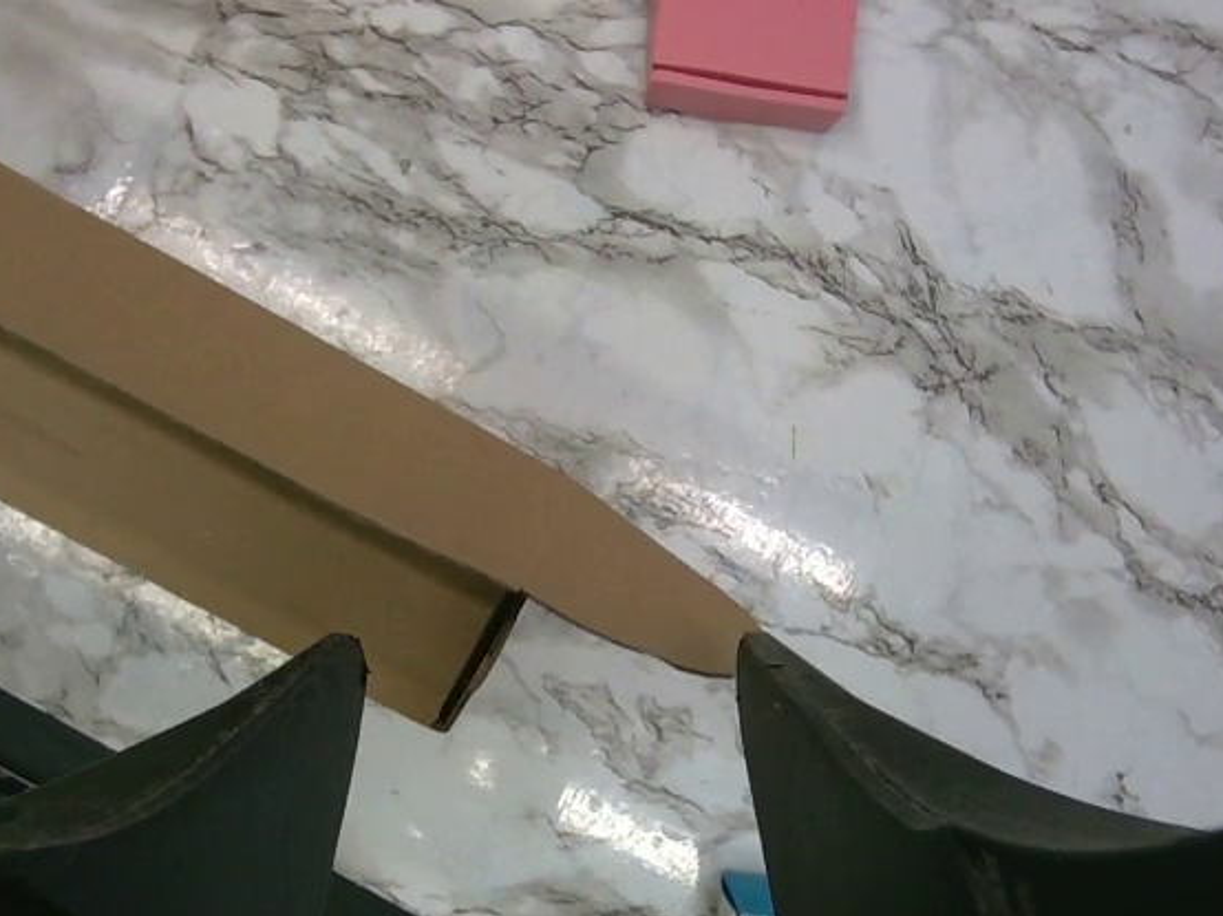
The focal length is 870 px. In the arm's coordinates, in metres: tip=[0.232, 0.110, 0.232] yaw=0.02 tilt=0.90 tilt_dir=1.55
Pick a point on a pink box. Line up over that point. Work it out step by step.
Pink box: pixel (731, 60)
Spot straight below the gripper: (543, 594)
Error right in the picture ≈ 0.076 m
Error up in the picture ≈ 0.215 m
Picture right, in the arm's axes = (cos(yaw), sin(yaw)) = (cos(0.02), sin(0.02)) = (1.000, 0.020)
Picture up, in the arm's axes = (-sin(yaw), cos(yaw)) = (-0.020, 1.000)
Move = error right · picture right + error up · picture up = 0.076 · (1.000, 0.020) + 0.215 · (-0.020, 1.000) = (0.072, 0.217) m
Target = tip + move = (0.232, 0.110) + (0.072, 0.217) = (0.304, 0.327) m
Distance to move = √(0.072² + 0.217²) = 0.229 m
Lined up to begin with (within 0.02 m)? 0.229 ≥ 0.02, so no
